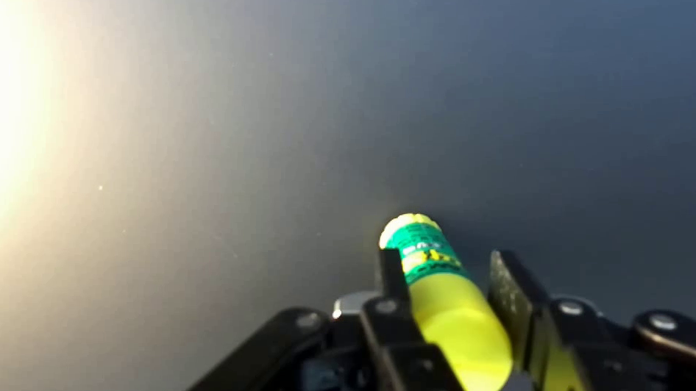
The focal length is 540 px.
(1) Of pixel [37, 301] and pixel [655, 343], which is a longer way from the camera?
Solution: pixel [37, 301]
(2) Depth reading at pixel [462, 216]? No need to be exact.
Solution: about 10 in
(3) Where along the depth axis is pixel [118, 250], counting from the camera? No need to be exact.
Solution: about 10 in
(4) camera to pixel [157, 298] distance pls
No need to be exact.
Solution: about 11 in
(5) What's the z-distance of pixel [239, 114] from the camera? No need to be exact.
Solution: about 10 in
